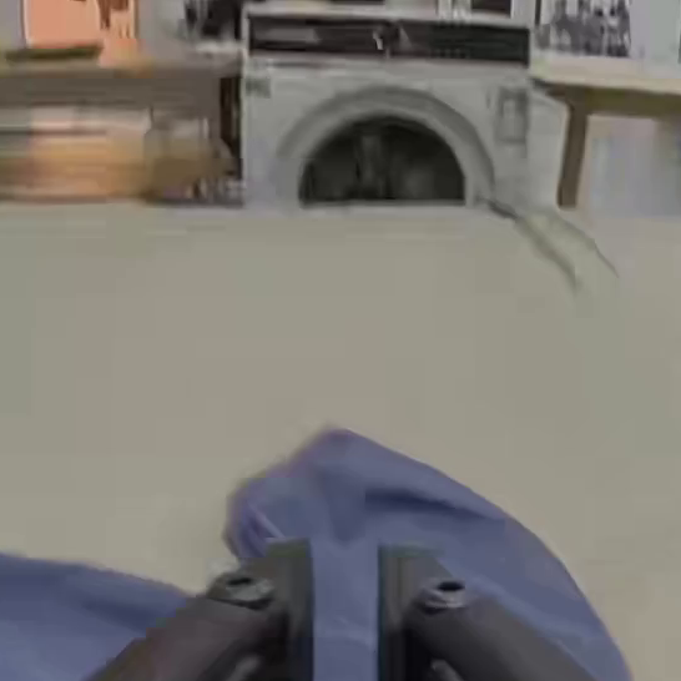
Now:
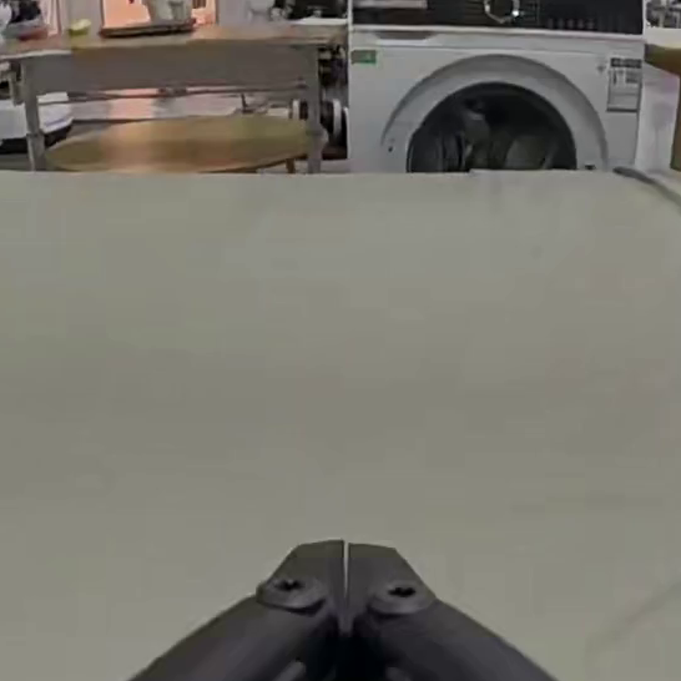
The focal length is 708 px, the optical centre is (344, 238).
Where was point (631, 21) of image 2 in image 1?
[520, 54]
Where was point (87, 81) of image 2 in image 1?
[3, 94]
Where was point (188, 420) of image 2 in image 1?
[60, 452]
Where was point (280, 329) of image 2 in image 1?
[148, 367]
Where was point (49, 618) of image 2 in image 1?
out of view
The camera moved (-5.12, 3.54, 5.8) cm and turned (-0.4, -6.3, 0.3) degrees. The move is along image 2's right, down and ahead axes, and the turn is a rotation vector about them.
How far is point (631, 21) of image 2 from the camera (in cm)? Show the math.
In image 1: (520, 54)
Lens distortion: too large to triangulate
Estimated depth: about 126.3 cm
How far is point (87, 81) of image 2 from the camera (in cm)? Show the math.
In image 1: (3, 94)
Lens distortion: too large to triangulate
Estimated depth: about 155.8 cm
